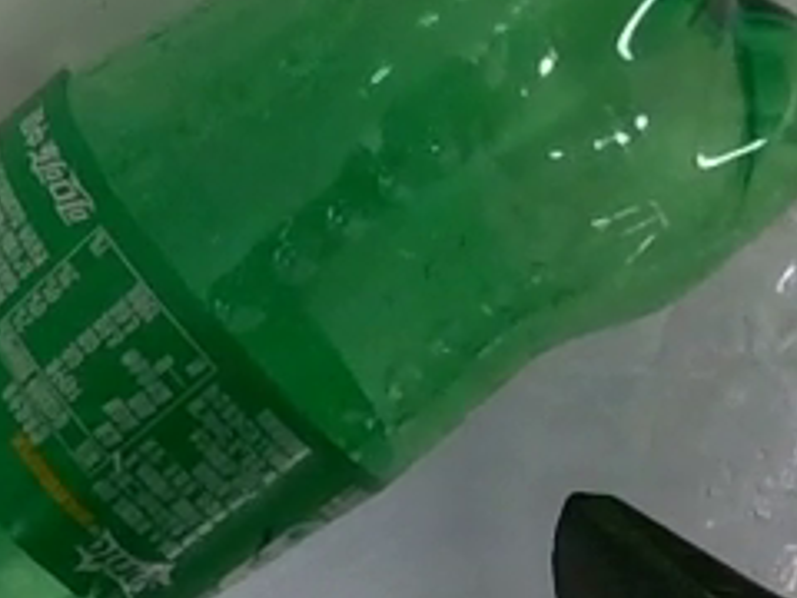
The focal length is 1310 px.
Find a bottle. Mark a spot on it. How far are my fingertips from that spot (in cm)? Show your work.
Where the fingertips would meet: at (199, 510), depth ≈ 14.9 cm
Bottle: at (486, 117), depth ≈ 12.4 cm
Forward = object depth - fingertip depth = 12.4 - 14.9 = -2.5 cm
Right of the fingertips ≈ 2.8 cm
Down from the fingertips ≈ -4.0 cm
Straight-line distance = √(forward² + right² + down²) = √((-2.5)² + 2.8² + (-4.0)²) = 5.5 cm
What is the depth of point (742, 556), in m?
0.214
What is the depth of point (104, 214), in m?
0.128
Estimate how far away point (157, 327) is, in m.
0.126
